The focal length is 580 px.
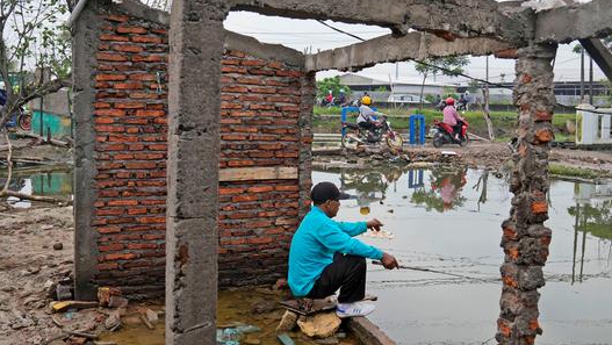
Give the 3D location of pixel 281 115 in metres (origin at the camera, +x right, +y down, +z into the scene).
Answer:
(-0.30, -0.69, 7.02)

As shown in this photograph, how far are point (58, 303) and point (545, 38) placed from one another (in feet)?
16.4

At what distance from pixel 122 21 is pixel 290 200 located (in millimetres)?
2797

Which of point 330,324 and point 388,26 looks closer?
point 388,26

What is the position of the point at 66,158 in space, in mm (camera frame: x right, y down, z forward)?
(-7627, -441, 18505)

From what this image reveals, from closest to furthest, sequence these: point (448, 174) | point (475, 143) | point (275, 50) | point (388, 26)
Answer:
point (388, 26) → point (275, 50) → point (448, 174) → point (475, 143)

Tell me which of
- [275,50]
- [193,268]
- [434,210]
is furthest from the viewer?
[434,210]

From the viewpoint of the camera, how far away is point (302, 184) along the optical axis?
7.16 m

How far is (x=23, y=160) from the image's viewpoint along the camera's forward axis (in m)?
17.1

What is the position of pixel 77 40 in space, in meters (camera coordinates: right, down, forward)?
(-2.27, -1.31, 5.77)

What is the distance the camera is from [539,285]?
4168mm

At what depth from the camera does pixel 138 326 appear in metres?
5.54

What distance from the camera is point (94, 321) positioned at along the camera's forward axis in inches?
219

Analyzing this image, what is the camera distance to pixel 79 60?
18.9 ft

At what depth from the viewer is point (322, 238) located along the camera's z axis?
5.58m

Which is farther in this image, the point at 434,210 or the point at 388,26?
the point at 434,210

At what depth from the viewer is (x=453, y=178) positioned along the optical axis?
54.3 feet

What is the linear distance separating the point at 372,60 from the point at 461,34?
211 cm

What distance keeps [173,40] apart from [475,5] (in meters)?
2.07

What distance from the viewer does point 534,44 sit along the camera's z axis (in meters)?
4.08

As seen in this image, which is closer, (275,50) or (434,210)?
(275,50)

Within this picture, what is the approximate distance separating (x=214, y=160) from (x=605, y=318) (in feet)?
16.7

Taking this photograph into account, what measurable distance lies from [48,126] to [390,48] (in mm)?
19625
